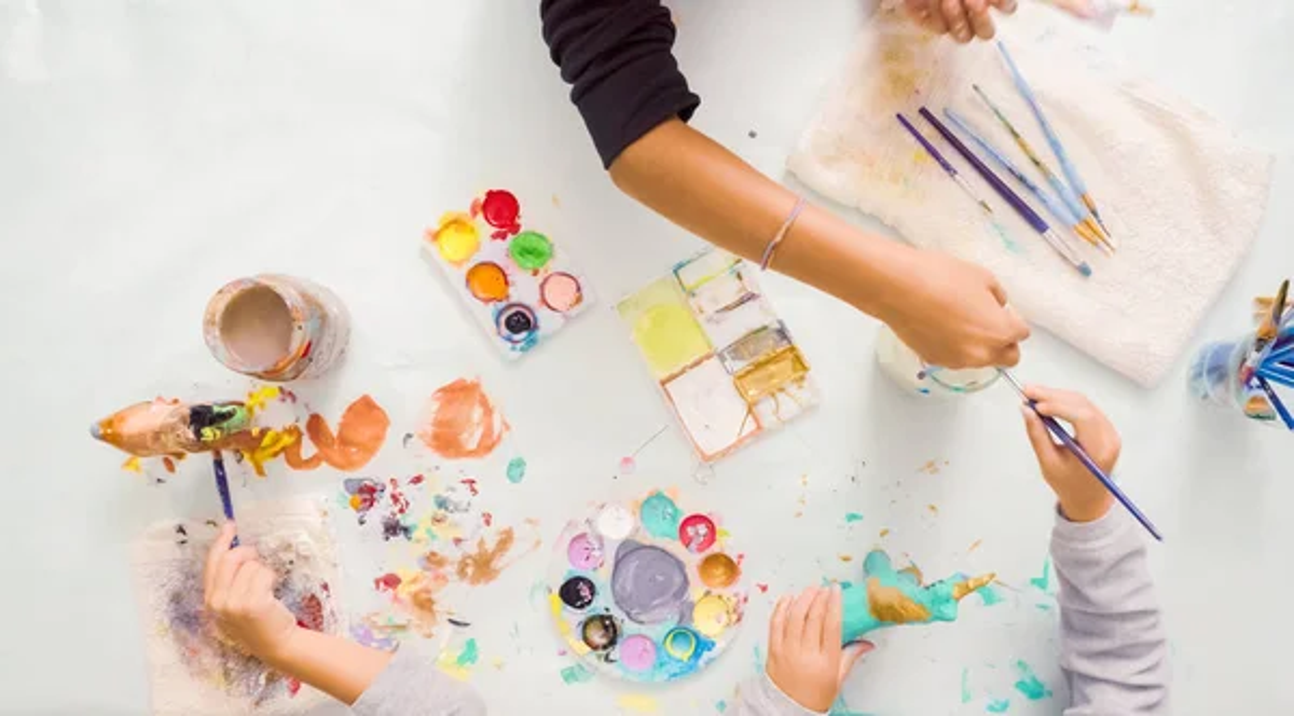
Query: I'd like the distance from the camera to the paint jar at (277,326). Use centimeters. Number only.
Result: 108
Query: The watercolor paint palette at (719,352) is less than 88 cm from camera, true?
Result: No.
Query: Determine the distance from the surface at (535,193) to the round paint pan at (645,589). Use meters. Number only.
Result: 0.34
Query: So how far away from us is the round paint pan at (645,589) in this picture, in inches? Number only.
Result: 44
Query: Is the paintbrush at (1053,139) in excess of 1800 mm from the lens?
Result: No.
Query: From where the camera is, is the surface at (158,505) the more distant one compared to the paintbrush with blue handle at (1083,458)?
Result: Yes.
